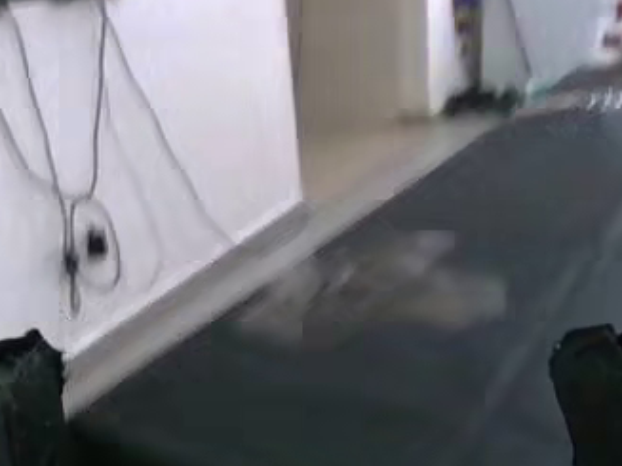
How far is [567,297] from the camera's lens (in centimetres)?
39.1

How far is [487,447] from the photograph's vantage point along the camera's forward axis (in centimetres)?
27.6

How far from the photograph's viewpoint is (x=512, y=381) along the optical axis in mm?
320

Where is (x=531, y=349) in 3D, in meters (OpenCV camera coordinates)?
(0.096, 0.051, 0.344)

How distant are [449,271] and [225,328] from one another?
130mm

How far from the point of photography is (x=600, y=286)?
1.313ft

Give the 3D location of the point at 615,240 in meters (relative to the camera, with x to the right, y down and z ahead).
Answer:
(0.171, 0.005, 0.453)

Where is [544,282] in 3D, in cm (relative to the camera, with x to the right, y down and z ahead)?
(11.9, 2.6, 40.8)

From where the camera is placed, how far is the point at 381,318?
378 millimetres

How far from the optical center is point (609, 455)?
0.086 m

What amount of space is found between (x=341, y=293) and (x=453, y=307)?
2.31 inches

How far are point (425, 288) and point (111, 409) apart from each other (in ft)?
0.585

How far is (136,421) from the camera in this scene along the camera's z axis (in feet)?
0.978

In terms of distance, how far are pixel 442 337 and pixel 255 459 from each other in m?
0.121

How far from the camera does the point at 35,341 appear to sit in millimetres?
102

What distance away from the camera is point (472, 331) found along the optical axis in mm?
361
